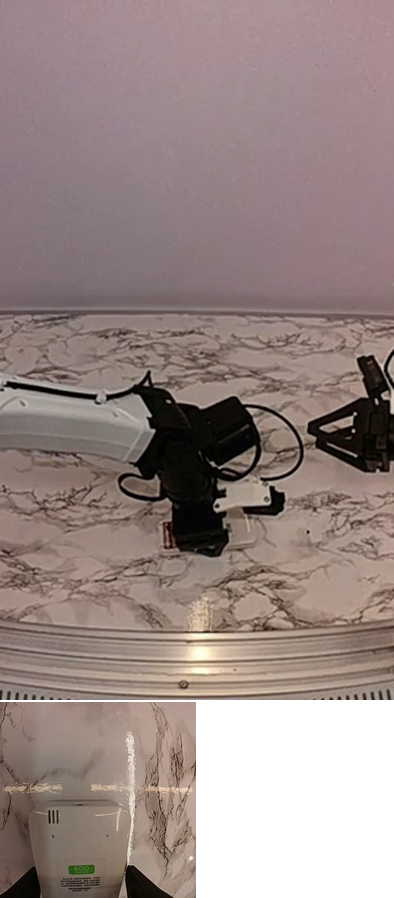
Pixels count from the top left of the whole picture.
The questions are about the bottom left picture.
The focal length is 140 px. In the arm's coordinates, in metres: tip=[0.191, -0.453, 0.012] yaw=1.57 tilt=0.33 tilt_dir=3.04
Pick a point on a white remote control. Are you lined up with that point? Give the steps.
White remote control: pixel (79, 841)
Going straight down, the gripper lands at: (83, 874)
Offset right in the picture ≈ -0.002 m
Offset up in the picture ≈ 0.034 m
Picture right, in the arm's axes = (cos(yaw), sin(yaw)) = (cos(1.57), sin(1.57)) = (0.001, 1.000)
Picture up, in the arm's axes = (-sin(yaw), cos(yaw)) = (-1.000, 0.001)
Move = offset right · picture right + offset up · picture up = -0.002 · (0.001, 1.000) + 0.034 · (-1.000, 0.001) = (-0.034, -0.002) m
Target = tip + move = (0.191, -0.453) + (-0.034, -0.002) = (0.157, -0.455) m
Distance to move = √((-0.034)² + (-0.002)²) = 0.034 m
Lined up (within 0.02 m)? 0.034 ≥ 0.02, so no
